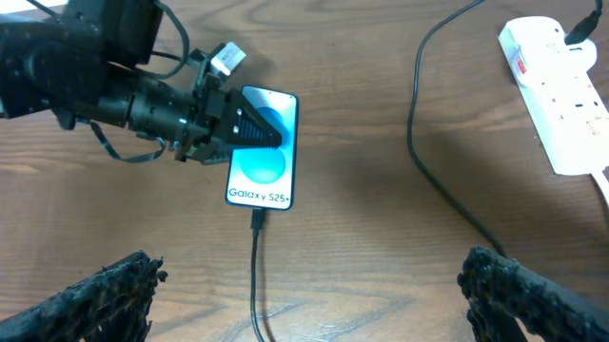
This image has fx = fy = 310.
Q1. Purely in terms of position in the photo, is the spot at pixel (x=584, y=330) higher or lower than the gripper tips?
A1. Lower

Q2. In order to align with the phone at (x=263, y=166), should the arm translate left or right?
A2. Left

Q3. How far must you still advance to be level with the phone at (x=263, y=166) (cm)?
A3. ~26.7 cm

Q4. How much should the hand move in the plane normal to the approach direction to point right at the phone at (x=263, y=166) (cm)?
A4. 4.8 cm left and 8.0 cm down

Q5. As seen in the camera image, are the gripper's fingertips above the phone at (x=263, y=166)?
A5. No

